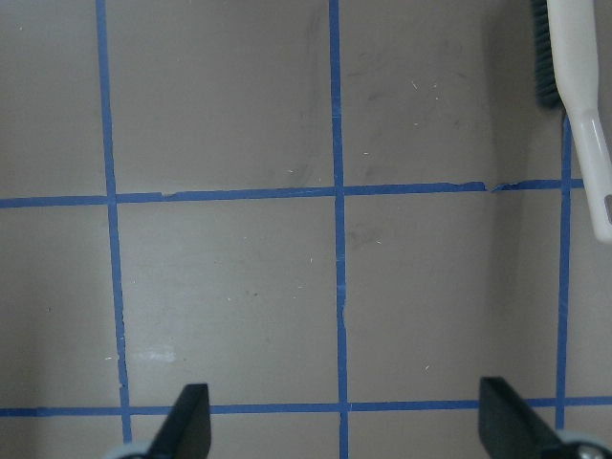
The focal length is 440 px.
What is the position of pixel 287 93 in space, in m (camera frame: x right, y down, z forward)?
(-0.021, -0.143, 0.460)

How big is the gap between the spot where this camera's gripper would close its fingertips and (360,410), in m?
0.36

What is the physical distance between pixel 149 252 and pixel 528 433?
1.422ft

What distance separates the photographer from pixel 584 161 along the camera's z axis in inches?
15.42

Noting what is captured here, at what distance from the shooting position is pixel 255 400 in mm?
494

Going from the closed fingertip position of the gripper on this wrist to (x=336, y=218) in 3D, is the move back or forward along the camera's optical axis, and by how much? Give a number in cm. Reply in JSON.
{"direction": "forward", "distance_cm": 31.1}

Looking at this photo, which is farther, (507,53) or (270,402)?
(270,402)

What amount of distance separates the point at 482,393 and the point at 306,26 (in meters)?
0.41

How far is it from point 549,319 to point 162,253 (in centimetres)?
42.3

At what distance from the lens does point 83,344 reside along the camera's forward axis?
1.619 ft

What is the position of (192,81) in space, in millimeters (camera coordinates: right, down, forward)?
(-119, -155, 461)

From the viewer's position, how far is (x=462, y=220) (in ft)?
1.53

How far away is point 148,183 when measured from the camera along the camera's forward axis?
473 mm

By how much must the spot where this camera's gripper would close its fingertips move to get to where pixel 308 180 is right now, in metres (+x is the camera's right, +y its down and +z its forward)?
(-0.011, -0.111, 0.308)

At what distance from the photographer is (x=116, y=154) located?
1.545 ft

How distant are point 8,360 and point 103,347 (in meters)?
0.11

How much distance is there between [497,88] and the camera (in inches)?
17.85

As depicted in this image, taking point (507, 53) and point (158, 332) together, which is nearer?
point (507, 53)

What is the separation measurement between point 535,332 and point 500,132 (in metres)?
0.22

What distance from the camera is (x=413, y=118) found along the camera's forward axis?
459mm

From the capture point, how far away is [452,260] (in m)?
0.47

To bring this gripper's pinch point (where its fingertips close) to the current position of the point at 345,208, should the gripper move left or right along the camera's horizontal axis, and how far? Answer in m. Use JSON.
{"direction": "right", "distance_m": 0.029}

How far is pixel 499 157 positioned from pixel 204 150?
0.31 metres

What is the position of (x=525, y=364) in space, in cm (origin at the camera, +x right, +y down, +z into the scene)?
(23.7, 14.5, 48.2)
